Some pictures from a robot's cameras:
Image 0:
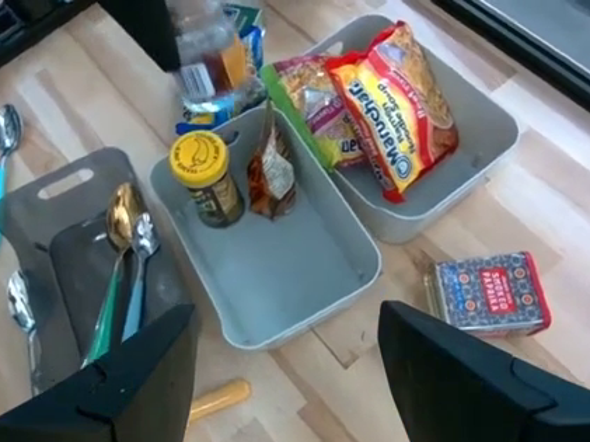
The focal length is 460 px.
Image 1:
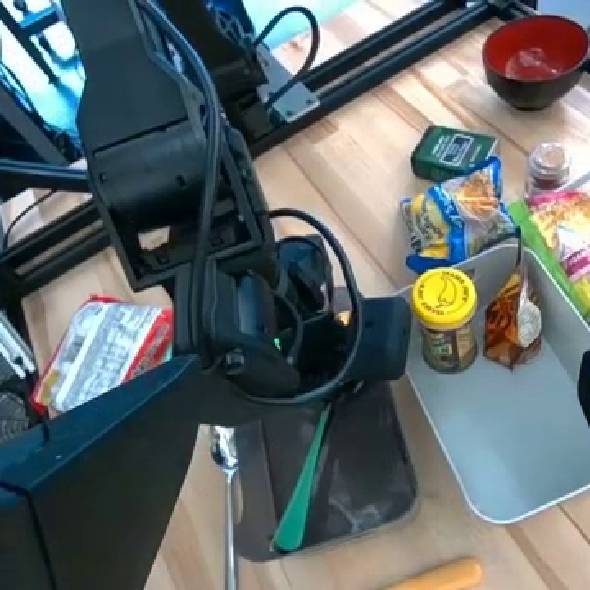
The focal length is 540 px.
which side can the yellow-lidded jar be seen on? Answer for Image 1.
Right.
